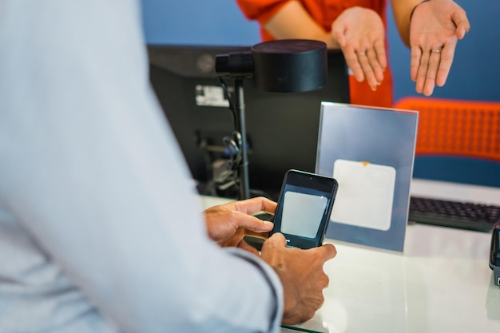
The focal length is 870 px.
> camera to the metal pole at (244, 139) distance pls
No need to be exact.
I'd say 1.8 m.
